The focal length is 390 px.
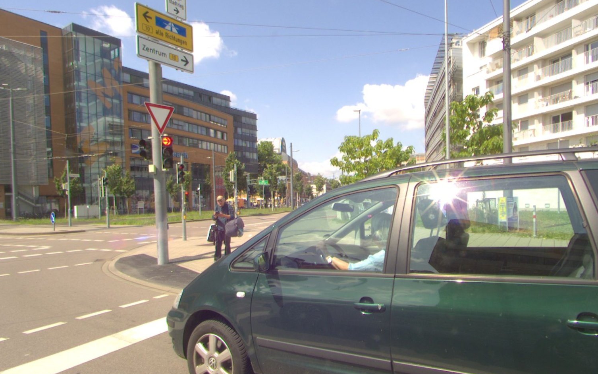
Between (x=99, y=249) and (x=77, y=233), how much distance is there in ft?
28.0

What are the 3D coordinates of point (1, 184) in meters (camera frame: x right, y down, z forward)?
(-39.90, -0.29, 53.61)

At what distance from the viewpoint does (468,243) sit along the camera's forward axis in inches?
78.4

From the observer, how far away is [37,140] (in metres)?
56.9

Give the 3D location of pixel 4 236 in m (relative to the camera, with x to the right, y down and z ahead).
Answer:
(-14.28, 2.34, 19.20)

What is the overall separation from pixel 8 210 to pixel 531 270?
68.7 metres

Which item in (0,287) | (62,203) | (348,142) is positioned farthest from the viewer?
(62,203)

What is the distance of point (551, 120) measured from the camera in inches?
1584

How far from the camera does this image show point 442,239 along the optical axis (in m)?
2.80

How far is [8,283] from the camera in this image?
801 cm

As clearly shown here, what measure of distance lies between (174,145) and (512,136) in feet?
38.5

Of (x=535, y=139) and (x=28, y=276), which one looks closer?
(x=28, y=276)

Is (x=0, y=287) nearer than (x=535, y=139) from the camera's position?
Yes

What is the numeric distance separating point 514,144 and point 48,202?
62.7 metres

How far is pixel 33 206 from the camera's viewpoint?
57.9 meters

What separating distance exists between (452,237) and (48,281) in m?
8.46

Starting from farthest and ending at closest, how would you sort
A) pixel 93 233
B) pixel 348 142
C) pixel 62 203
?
1. pixel 62 203
2. pixel 348 142
3. pixel 93 233

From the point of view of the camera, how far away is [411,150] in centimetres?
3495

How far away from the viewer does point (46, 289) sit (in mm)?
7432

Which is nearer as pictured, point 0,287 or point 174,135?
point 0,287

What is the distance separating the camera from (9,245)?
15.1 m

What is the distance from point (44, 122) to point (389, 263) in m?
66.2

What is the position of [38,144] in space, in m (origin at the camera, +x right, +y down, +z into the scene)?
(-39.09, -6.01, 60.11)
